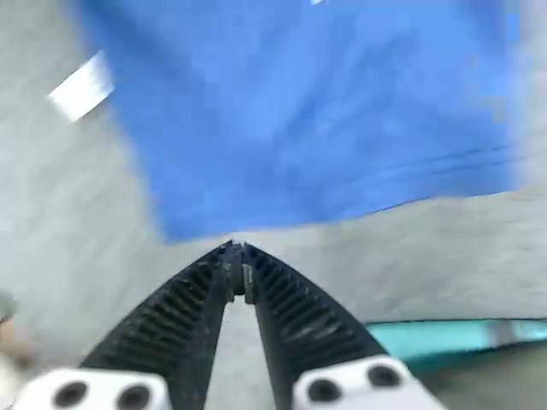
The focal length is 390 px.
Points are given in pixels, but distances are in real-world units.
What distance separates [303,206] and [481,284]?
0.11m

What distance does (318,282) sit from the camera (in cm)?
21.6

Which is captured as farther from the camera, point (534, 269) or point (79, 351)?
point (79, 351)

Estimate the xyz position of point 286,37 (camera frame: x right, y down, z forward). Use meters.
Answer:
(0.007, -0.066, 0.157)

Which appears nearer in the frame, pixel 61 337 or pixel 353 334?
pixel 353 334

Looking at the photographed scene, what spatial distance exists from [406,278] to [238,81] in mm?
136

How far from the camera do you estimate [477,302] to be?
22.0 centimetres

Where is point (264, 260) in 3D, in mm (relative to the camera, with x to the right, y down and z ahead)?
(-1, 20, 126)

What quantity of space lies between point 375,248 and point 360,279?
22 millimetres

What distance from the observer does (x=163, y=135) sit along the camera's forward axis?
0.18 meters

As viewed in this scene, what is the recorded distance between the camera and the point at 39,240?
0.687 ft

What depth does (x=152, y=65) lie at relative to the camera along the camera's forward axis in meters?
0.16

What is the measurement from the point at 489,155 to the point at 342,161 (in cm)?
6.6

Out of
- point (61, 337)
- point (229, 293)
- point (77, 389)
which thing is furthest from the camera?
point (61, 337)

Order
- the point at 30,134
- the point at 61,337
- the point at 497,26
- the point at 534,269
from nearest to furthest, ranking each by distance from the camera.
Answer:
the point at 497,26, the point at 30,134, the point at 534,269, the point at 61,337

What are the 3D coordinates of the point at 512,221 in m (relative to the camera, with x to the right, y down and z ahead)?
(0.122, 0.011, 0.195)

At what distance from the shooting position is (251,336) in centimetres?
23.7

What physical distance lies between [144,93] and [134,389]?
130 mm

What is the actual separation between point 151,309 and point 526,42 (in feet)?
0.56

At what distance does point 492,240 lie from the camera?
0.657 feet

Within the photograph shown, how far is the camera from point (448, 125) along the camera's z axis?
6.76 inches

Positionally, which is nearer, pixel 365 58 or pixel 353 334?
pixel 353 334

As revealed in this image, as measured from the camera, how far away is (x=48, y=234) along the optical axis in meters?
0.21
